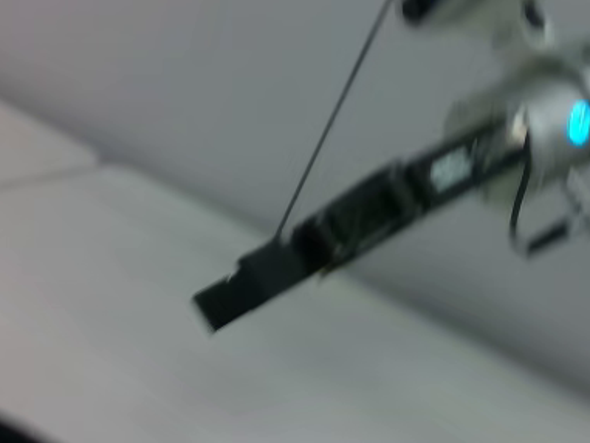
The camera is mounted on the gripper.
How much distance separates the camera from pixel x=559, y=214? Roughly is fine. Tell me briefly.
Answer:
Roughly 32 inches.
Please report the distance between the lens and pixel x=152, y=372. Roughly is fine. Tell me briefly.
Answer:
About 21 inches from the camera.
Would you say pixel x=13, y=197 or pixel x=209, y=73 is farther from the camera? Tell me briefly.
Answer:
Pixel x=209, y=73 lies farther out.
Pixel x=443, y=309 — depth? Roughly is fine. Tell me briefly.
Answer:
Around 33 inches.
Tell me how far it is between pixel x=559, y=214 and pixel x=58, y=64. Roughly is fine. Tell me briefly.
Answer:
They're about 19 inches apart.
